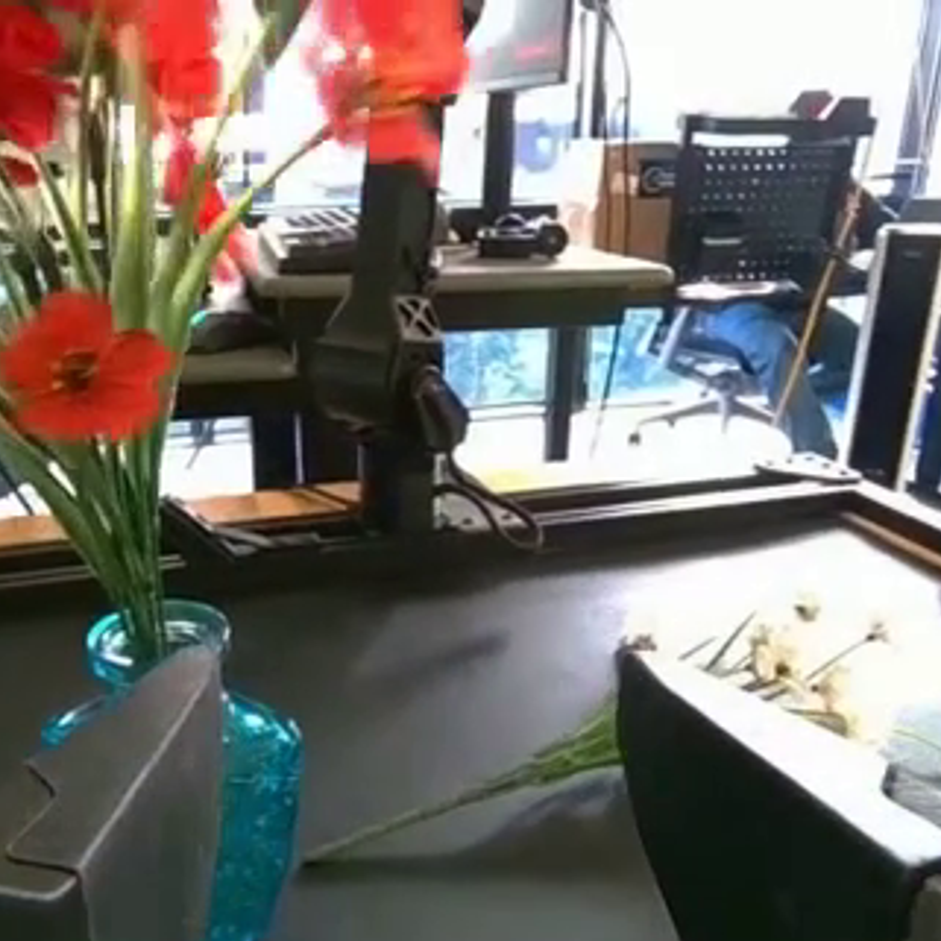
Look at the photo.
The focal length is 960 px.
Does the TCP fall short of the blue vase after 300mm along its heading? (yes/no) -> No
Do I correct left or right to get aligned with the blue vase? Tell me briefly. -> My answer: left.
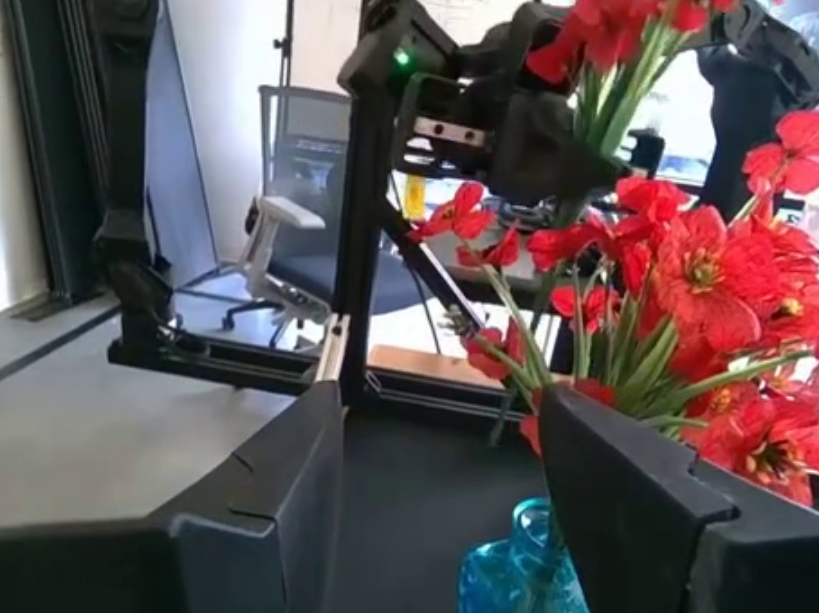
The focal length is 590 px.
Does the TCP fall short of the blue vase after 260mm along its heading? (yes/no) -> No
Do I correct left or right to get aligned with the blue vase? Tell me briefly. -> My answer: right.
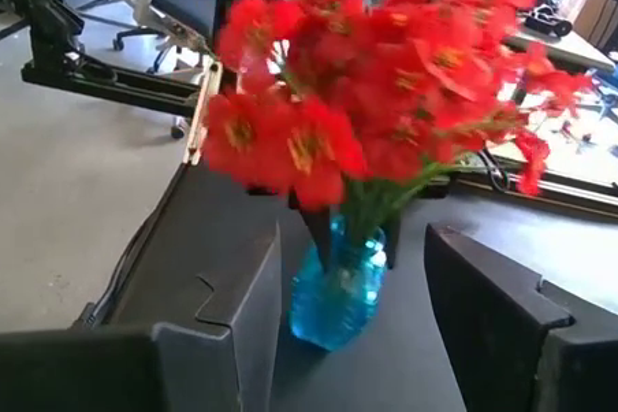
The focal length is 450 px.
Does the TCP fall short of the blue vase after 400mm along its heading? (yes/no) -> No
